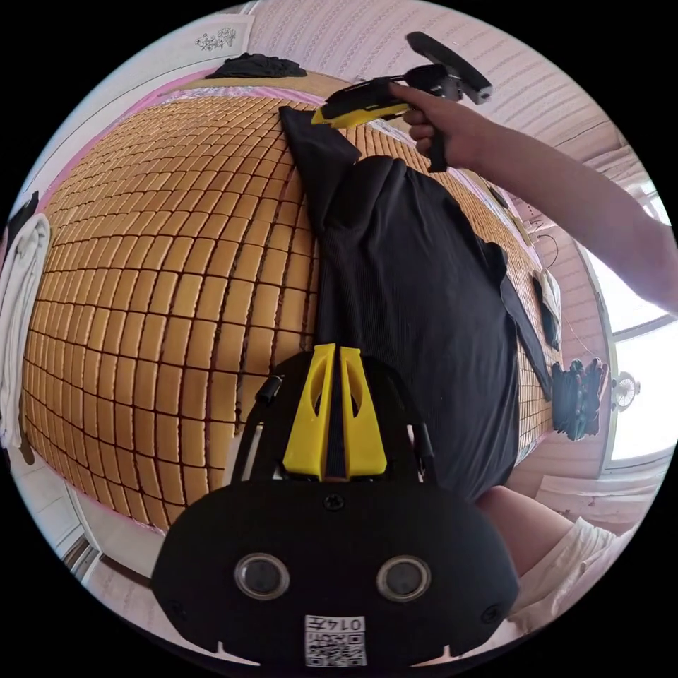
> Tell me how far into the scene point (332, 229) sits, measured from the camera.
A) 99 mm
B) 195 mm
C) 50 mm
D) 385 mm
B)
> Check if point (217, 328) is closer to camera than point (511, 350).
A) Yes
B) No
A)
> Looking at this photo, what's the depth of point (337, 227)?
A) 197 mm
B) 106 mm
A)
